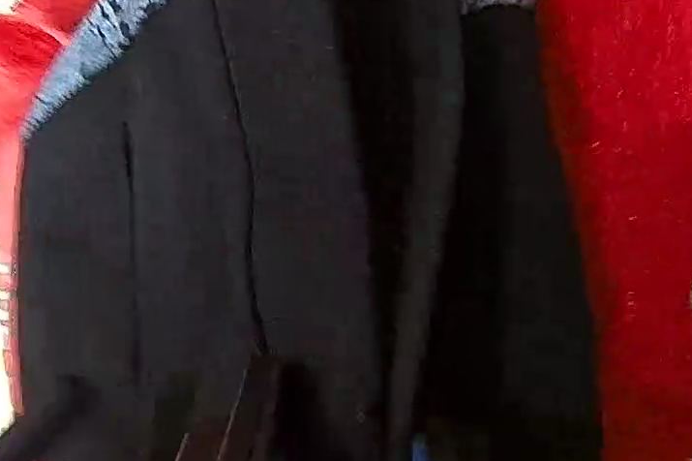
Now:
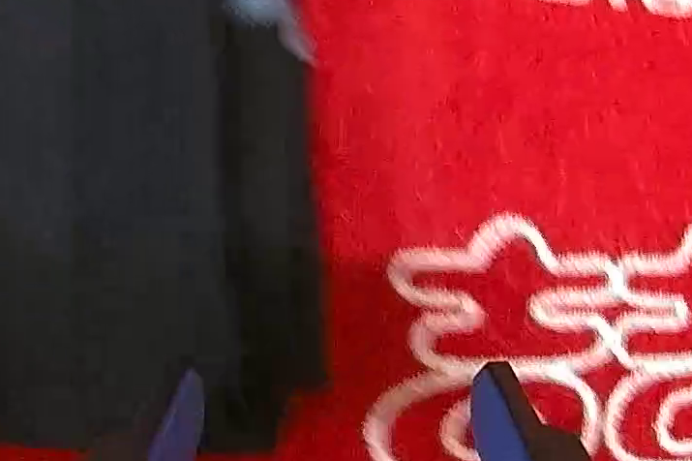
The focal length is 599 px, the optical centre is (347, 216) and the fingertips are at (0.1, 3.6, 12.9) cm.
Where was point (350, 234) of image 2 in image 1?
[641, 240]
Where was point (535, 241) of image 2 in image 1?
out of view
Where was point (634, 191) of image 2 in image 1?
out of view
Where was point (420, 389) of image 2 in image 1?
out of view
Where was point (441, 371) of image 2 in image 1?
out of view
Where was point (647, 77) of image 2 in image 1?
out of view
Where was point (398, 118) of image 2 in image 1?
[674, 45]
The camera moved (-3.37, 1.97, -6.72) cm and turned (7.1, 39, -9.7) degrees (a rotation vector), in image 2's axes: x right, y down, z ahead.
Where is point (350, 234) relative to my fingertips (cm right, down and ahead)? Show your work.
Same point in image 1: (641, 240)
Lens distortion: too large to triangulate
Depth ≈ 20.9 cm
Right of the camera = (x - centre x) * depth / focal length = (350 - 347) * 20.9 / 599 = 0.1 cm
Down from the camera = (y - centre y) * depth / focal length = (234 - 216) * 20.9 / 599 = 0.6 cm
From the fingertips = (right, down, depth) - fingertips = (0.1, 0.6, 20.9) - (0.1, 3.6, 12.9) = (0.0, -3.0, 8.0) cm
Would the fingertips close on that exact spot? no
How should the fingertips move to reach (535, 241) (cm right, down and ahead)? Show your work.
Same point in image 1: out of view, so can't triangulate
Depth ≈ 20.3 cm
Right of the camera ≈ 6.6 cm
Down from the camera ≈ 0.9 cm
From the fingertips = (right, down, depth) - fingertips = (6.6, 0.9, 20.3) - (0.1, 3.6, 12.9) = (6.5, -2.7, 7.4) cm
Would the fingertips close on that exact spot? no
